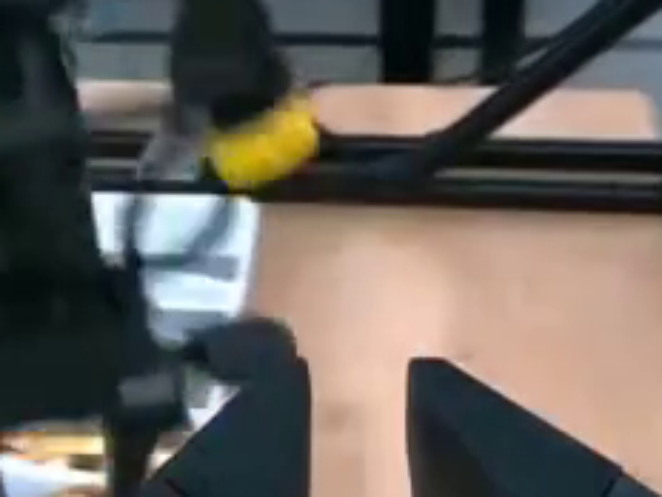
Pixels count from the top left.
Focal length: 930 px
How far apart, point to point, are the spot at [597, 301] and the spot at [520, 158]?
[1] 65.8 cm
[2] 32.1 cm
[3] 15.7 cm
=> [3] 15.7 cm
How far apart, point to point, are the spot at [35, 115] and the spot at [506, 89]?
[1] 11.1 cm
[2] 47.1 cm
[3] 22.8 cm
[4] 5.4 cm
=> [2] 47.1 cm
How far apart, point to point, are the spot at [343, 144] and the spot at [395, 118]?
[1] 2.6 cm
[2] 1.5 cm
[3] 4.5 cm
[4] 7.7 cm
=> [4] 7.7 cm
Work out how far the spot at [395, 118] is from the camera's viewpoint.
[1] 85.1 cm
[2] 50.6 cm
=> [1] 85.1 cm
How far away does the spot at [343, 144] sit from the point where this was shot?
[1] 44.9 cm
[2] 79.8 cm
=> [2] 79.8 cm
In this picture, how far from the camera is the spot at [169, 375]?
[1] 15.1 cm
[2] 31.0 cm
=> [2] 31.0 cm
